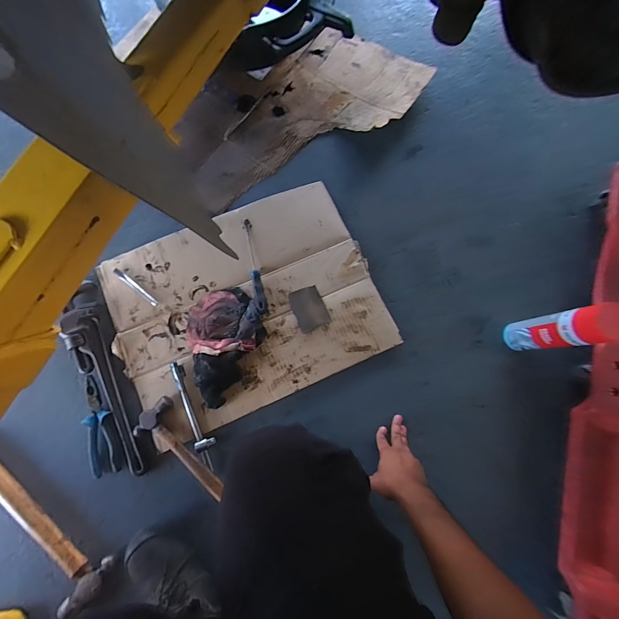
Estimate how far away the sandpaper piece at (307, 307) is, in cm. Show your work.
Edges: (300, 289), (317, 328)
Real span parallel to the image plane ≈ 9.7 cm
Apparent span = sqrt((317 - 300)^2 + (328 - 289)^2) = 43 px
Focal length ≈ 320 px
Depth = focal length * real span / apparent span = 320 * 9.7 / 43 = 72.2 cm
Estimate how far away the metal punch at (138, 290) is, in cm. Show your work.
Edges: (114, 269), (157, 305)
Real span parallel to the image plane ≈ 12.6 cm
Apparent span = sqrt((157 - 114)^2 + (305 - 269)^2) = 56 px
Depth = focal length * real span / apparent span = 320 * 12.6 / 56 = 72.0 cm
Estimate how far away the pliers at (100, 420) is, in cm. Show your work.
Edges: (91, 374), (109, 472)
Real span parallel to the image plane ≈ 20.3 cm
Apparent span = sqrt((109 - 91)^2 + (472 - 374)^2) = 100 px
Depth = focal length * real span / apparent span = 320 * 20.3 / 100 = 65.0 cm
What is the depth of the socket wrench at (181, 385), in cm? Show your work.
Edges: (180, 365), (212, 469)
Real span parallel to the image plane ≈ 22.6 cm
Apparent span = sqrt((212 - 180)^2 + (469 - 365)^2) = 109 px
Depth = focal length * real span / apparent span = 320 * 22.6 / 109 = 66.3 cm
